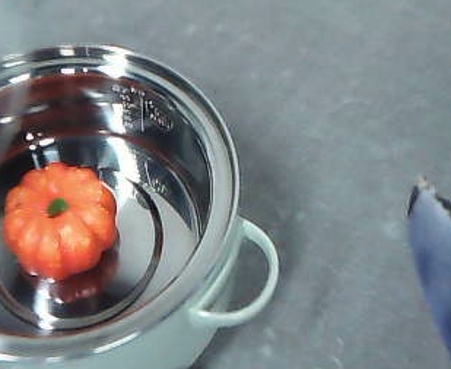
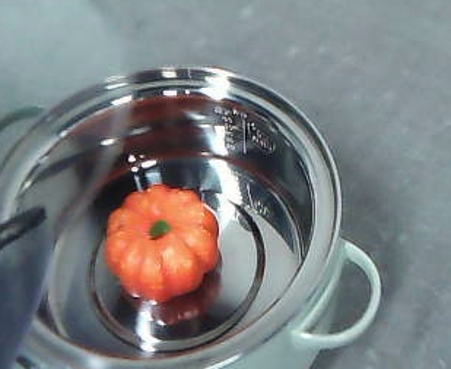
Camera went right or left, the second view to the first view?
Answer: right
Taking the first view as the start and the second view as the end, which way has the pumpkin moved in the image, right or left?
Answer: right
